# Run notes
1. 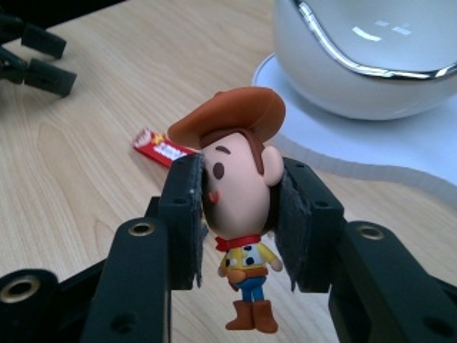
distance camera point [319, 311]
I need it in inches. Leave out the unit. 6.2
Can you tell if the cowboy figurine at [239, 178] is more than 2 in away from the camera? yep
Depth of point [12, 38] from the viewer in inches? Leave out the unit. 11.6
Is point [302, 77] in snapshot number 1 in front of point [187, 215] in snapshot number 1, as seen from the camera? nope
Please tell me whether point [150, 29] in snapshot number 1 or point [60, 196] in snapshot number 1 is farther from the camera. point [150, 29] in snapshot number 1
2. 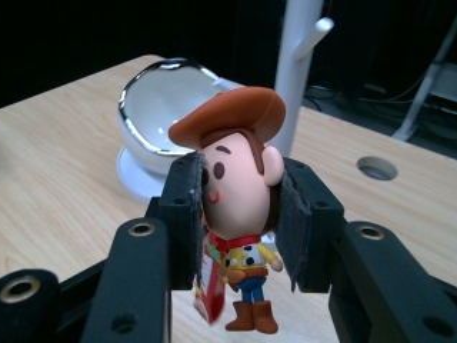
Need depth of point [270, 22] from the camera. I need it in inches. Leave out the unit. 57.5
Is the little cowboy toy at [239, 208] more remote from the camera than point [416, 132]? nope
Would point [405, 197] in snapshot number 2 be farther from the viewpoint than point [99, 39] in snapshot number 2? nope
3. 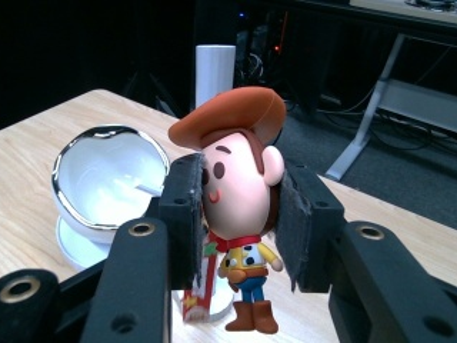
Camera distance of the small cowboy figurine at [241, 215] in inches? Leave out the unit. 3.6
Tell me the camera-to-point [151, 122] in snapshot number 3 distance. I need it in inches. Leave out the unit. 23.1
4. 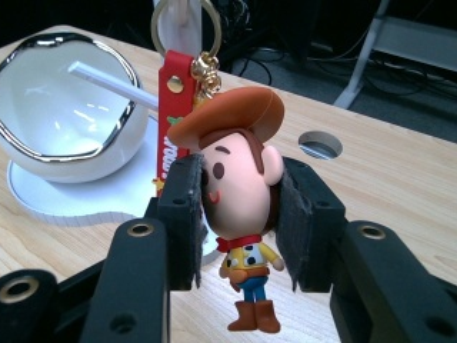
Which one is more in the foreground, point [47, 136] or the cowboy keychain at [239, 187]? cowboy keychain at [239, 187]
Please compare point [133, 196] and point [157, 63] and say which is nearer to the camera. point [133, 196]
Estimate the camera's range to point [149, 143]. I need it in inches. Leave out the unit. 13.1
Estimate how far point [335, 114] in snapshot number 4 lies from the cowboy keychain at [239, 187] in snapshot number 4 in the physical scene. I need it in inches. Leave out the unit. 13.6
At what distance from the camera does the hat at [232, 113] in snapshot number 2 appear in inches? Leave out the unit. 3.9
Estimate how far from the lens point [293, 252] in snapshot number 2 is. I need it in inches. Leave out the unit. 3.4
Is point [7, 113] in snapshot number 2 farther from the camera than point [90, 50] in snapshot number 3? nope
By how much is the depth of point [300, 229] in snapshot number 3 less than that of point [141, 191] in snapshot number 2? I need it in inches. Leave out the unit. 10.6
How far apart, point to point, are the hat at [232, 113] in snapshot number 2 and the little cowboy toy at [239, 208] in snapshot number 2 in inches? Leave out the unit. 1.2
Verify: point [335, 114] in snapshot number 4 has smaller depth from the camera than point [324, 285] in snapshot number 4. nope
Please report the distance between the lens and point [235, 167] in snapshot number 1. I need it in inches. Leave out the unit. 3.7
